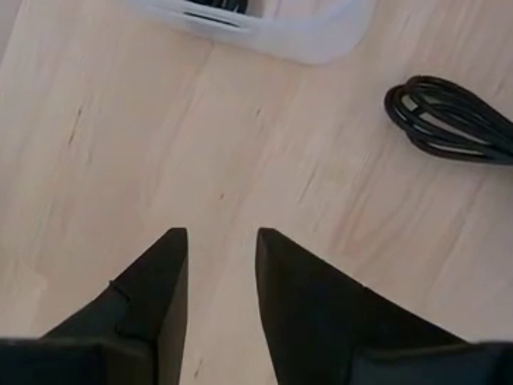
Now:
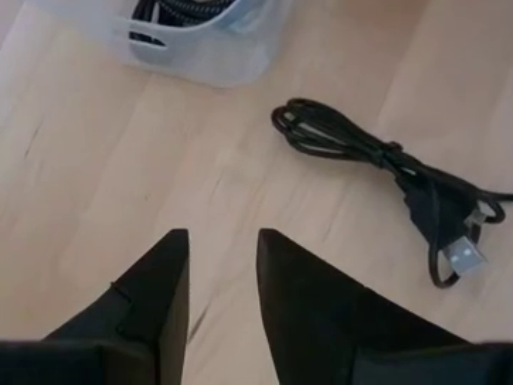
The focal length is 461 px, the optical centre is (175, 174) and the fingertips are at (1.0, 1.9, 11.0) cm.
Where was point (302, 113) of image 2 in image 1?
[426, 100]
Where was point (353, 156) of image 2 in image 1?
[497, 158]
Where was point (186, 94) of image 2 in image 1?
[263, 68]
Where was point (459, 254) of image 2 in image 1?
out of view
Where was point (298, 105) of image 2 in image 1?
[420, 86]
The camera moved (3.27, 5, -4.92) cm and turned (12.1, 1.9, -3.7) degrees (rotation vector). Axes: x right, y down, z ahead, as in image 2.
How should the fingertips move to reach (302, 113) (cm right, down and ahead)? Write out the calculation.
Same point in image 1: (426, 100)
Lens distortion: small
Corrected for the turn = (426, 100) rotated by (-12.1, -1.9, 3.7) degrees = (406, 214)
Parallax in x = 406 - 302 = 104 px
Pixels from centre = 406 - 175 = 231 px
Depth = (focal length · move right - pixels from centre · move ahead) / parallax = (461 · 3.27 - 231 · (-4.92)) / 104 = (1507.47 - (-1136.52)) / 104 = 2643.99 / 104 = 25.4 cm
Right of the camera = (x - centre x) · depth / focal length = (302 - 175) · 25.4 / 461 = 7.0 cm
Down from the camera = (y - centre y) · depth / focal length = (113 - 174) · 25.4 / 461 = -3.4 cm
Offset = (right, down, depth) - fingertips = (7.0, -3.4, 25.4) - (1.0, 1.9, 11.0) = (6.0, -5.3, 14.4) cm
Between the fingers? no
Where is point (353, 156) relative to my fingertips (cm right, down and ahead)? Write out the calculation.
Same point in image 1: (497, 158)
Lens distortion: small
Corrected for the turn = (497, 158) rotated by (-12.1, -1.9, 3.7) degrees = (478, 276)
Parallax in x = 478 - 353 = 125 px
Pixels from centre = 478 - 175 = 303 px
Depth = (focal length · move right - pixels from centre · move ahead) / parallax = (461 · 3.27 - 303 · (-4.92)) / 125 = (1507.47 - (-1490.76)) / 125 = 2998.23 / 125 = 24.0 cm
Right of the camera = (x - centre x) · depth / focal length = (353 - 175) · 24.0 / 461 = 9.3 cm
Down from the camera = (y - centre y) · depth / focal length = (156 - 174) · 24.0 / 461 = -0.9 cm
Offset = (right, down, depth) - fingertips = (9.3, -0.9, 24.0) - (1.0, 1.9, 11.0) = (8.3, -2.8, 13.0) cm
Between the fingers? no
